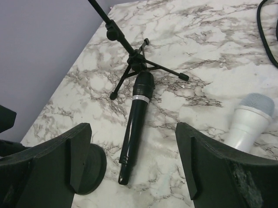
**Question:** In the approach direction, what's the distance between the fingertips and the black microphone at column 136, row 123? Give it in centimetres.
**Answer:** It's 10.9 cm.

